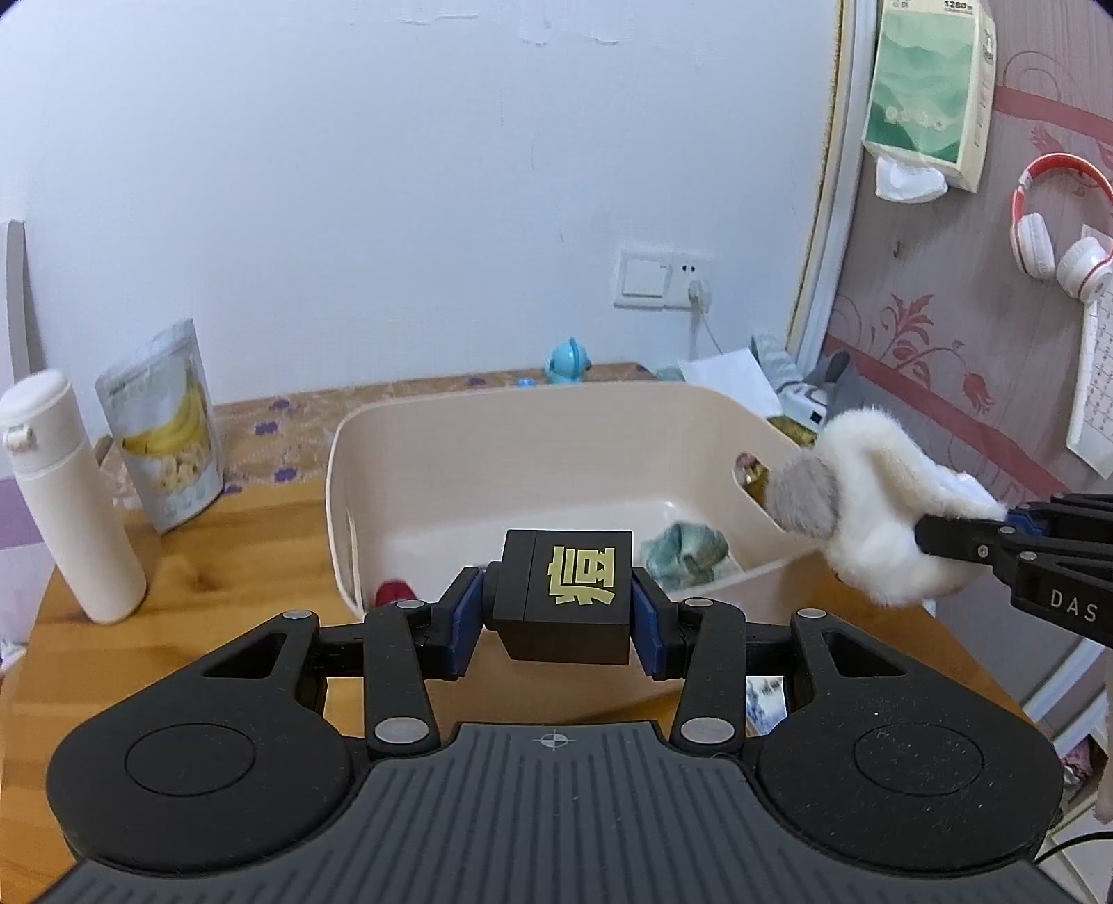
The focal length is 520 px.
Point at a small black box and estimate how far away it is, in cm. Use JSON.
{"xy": [562, 594], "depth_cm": 13.1}
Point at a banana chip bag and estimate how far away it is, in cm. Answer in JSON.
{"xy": [152, 397], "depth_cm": 32.7}
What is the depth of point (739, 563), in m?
0.39
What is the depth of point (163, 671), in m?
0.25
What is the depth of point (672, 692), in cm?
29.4
